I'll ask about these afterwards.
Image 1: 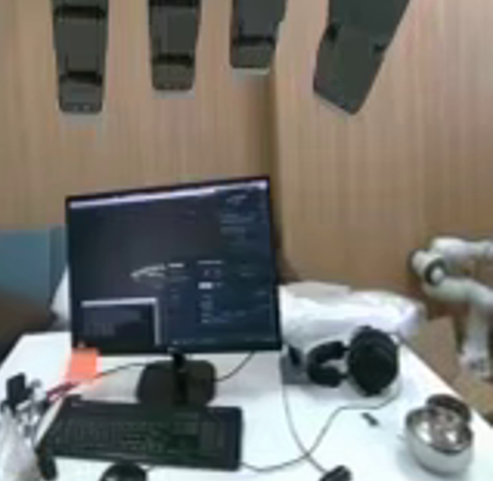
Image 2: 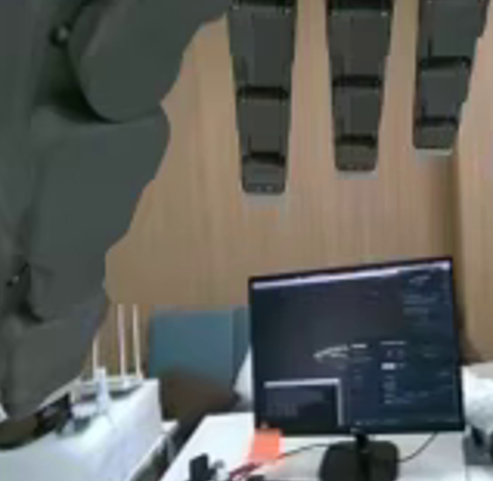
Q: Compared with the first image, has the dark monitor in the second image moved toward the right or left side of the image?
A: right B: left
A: A
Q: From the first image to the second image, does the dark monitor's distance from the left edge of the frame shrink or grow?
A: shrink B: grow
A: B
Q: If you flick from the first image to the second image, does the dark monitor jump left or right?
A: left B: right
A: B
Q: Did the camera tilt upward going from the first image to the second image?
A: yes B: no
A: A
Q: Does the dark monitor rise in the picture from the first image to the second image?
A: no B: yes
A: A
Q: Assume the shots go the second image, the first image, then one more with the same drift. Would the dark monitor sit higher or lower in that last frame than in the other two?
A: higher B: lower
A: A
